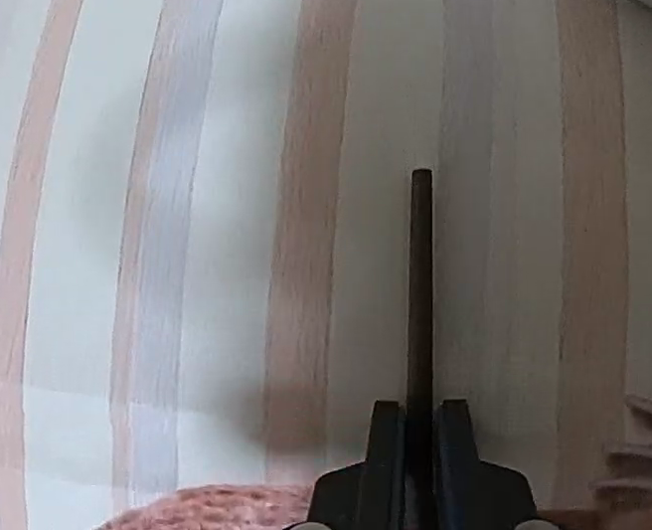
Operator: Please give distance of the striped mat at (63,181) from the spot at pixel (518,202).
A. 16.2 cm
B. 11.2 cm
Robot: B.
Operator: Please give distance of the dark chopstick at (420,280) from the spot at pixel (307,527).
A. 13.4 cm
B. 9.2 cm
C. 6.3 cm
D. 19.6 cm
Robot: C.
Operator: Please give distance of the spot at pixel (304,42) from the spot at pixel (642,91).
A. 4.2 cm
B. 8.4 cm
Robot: B.
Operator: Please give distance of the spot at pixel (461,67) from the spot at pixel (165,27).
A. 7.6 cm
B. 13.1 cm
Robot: A.
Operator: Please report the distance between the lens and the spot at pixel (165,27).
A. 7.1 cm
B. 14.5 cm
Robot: B.
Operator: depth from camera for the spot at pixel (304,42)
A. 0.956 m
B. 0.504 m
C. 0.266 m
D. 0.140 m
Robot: D.
